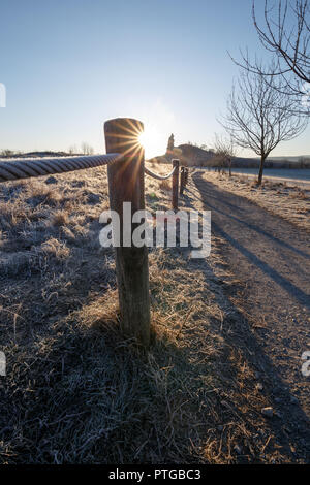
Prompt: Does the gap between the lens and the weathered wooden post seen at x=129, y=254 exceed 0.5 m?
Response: yes

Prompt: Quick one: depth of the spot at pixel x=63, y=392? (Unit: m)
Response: roughly 0.997 m

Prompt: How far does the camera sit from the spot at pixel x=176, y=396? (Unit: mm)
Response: roughly 1030 mm

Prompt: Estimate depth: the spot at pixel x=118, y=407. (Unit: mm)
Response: roughly 969 mm

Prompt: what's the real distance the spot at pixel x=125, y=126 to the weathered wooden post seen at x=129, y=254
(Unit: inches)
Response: roughly 19.7 in

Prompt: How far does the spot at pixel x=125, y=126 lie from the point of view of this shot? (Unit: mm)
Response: roughly 973 mm

